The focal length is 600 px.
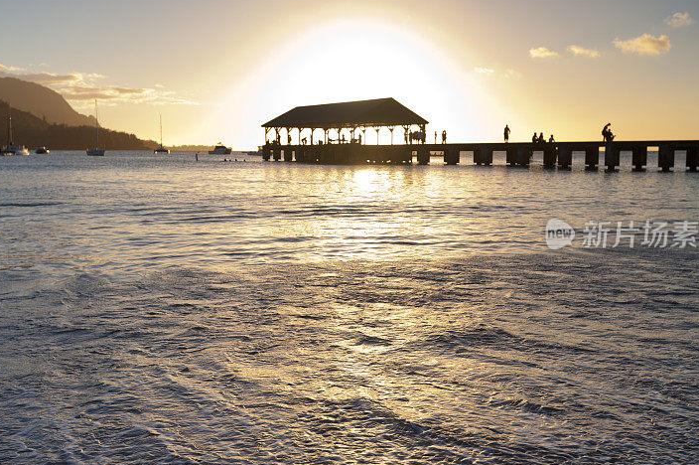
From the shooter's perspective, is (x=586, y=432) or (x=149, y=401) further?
(x=149, y=401)

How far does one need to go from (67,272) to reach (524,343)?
7.00 m

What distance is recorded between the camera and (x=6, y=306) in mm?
7066

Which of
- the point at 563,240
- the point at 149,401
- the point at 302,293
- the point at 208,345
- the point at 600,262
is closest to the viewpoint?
the point at 149,401

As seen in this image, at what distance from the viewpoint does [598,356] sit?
16.0ft

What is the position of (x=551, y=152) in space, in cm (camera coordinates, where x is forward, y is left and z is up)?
(6002, -2052, 811)

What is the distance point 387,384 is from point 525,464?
4.52 ft

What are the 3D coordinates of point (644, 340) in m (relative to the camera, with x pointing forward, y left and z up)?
(5.31, -2.67, -0.97)

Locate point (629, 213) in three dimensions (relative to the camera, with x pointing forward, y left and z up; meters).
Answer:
(17.36, -8.27, 0.57)

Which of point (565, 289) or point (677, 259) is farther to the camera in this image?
point (677, 259)

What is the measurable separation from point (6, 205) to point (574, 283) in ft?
65.7

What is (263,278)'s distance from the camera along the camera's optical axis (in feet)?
28.1

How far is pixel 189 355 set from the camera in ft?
16.7

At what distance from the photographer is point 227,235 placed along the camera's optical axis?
13500 millimetres

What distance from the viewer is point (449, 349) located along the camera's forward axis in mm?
5126

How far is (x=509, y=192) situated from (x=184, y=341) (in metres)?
23.2

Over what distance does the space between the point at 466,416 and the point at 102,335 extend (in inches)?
145

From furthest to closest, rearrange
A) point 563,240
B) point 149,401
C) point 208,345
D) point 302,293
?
point 563,240, point 302,293, point 208,345, point 149,401

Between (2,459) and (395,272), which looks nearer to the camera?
(2,459)

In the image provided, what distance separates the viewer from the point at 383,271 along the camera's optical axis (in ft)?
29.5

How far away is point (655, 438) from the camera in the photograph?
11.1 ft

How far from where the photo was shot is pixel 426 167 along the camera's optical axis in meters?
64.5

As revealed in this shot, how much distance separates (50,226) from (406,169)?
151 ft
